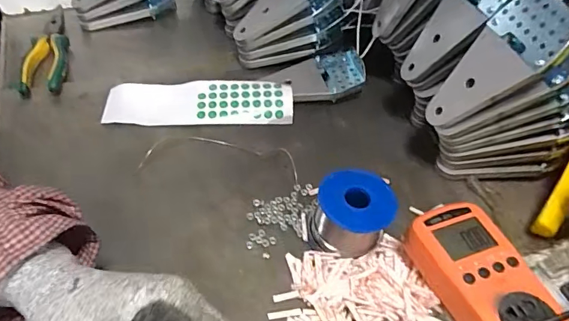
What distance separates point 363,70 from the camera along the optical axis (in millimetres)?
536

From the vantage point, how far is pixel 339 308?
1.177 ft

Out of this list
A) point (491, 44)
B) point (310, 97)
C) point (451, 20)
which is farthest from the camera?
point (310, 97)

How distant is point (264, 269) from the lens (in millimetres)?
381

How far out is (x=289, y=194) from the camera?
1.428 feet

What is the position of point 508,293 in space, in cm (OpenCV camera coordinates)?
(16.1, 9.7, 32.6)

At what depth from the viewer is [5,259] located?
0.758ft

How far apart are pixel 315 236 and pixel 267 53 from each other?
0.261 m

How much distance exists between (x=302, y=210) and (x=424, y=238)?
12.0 centimetres

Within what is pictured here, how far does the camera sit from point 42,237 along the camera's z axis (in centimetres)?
24.9

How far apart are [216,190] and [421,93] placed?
249mm

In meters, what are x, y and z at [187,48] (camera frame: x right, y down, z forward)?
(-0.140, -0.161, 0.595)

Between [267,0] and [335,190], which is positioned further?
[267,0]

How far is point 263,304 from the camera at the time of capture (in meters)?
0.360

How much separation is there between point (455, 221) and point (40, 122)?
44.5 centimetres

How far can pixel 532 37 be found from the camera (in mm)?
374

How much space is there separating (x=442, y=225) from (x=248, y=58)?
319 mm

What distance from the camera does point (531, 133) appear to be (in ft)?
1.413

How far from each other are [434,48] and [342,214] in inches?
8.41

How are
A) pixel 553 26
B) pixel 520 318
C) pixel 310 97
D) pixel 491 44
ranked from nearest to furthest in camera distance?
pixel 520 318 < pixel 553 26 < pixel 491 44 < pixel 310 97

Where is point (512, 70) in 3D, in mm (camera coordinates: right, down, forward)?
(190, -75, 382)

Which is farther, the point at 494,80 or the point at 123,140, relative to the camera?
the point at 123,140

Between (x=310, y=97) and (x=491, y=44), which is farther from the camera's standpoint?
(x=310, y=97)
